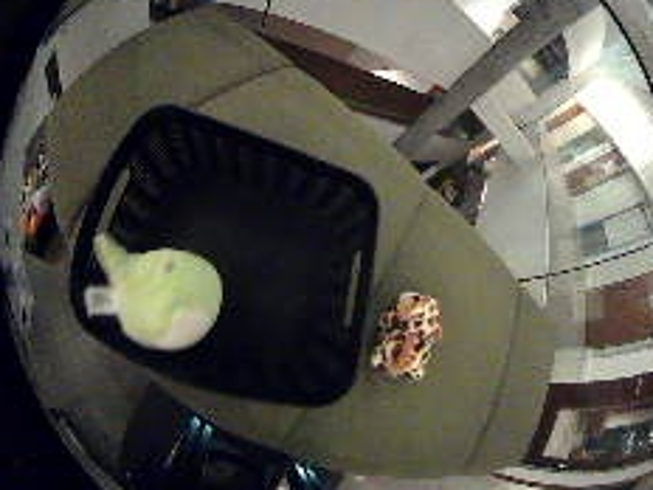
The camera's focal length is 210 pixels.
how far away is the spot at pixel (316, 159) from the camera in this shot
0.265 m, roughly.
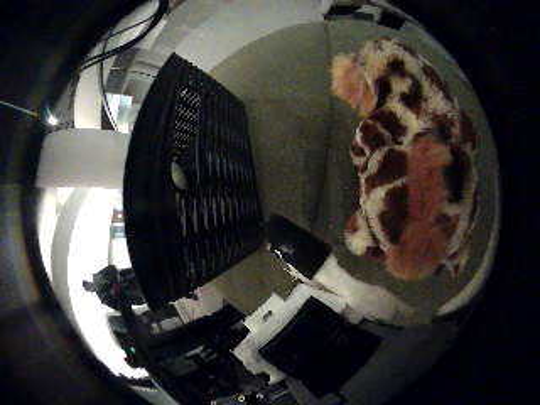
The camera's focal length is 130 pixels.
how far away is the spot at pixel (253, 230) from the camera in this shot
0.148 m, roughly.
